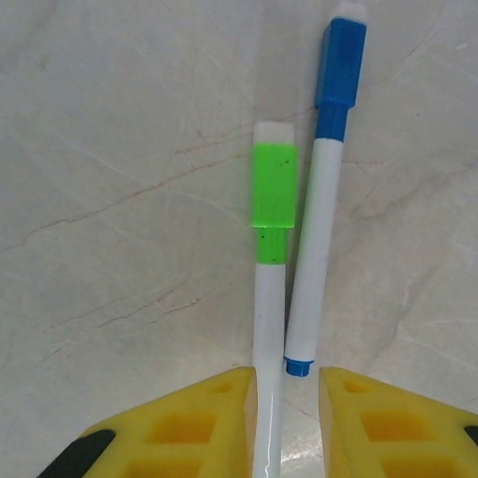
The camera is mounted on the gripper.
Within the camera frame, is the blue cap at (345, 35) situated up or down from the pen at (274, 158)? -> Up.
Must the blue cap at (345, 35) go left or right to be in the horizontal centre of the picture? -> Left.
